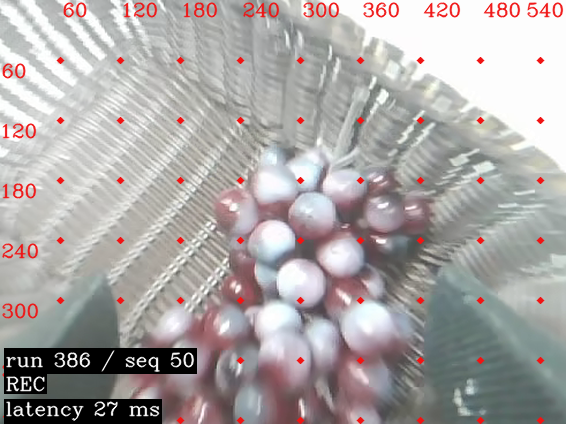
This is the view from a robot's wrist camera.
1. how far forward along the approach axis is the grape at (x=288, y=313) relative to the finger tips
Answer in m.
0.084 metres
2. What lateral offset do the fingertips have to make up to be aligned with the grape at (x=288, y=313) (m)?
Right 0.007 metres
